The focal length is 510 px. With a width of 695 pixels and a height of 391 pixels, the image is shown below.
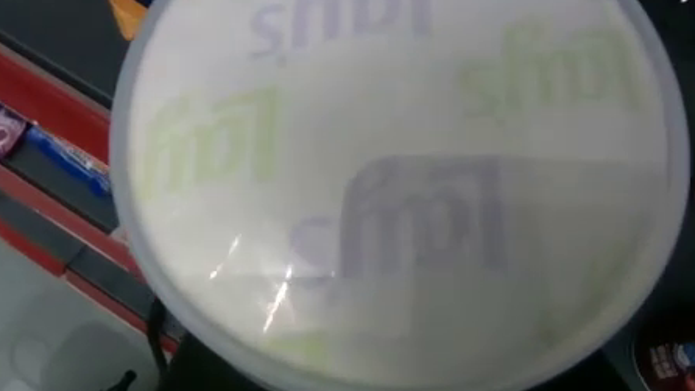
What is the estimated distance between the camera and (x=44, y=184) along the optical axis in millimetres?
714

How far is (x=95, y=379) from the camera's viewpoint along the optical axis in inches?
41.31

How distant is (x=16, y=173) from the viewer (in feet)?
2.36

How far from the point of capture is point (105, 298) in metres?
1.07

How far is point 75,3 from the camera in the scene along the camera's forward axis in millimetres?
346

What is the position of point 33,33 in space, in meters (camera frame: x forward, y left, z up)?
(0.328, 0.208, 0.107)

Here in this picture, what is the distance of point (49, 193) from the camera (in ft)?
2.33

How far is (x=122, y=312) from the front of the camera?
1063mm

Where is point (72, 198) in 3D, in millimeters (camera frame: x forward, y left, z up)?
(709, 396, -5)

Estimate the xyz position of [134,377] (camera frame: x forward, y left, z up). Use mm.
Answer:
(1046, 454, -388)

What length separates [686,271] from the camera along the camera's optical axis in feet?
1.01

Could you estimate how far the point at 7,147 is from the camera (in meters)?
0.72
